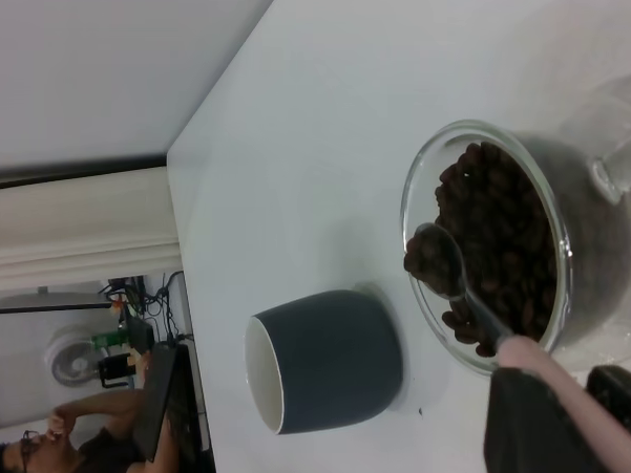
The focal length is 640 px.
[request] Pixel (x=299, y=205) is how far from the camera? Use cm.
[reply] About 55.6 cm
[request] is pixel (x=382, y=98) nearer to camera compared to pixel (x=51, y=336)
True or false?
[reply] True
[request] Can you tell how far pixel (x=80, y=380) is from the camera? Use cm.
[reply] About 294.5 cm
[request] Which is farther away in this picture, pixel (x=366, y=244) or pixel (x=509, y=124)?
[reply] Pixel (x=366, y=244)
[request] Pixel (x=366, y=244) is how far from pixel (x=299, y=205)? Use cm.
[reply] About 11.9 cm
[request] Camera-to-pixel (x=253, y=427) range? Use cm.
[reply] About 78.5 cm
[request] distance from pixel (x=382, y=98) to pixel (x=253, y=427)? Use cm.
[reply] About 50.9 cm
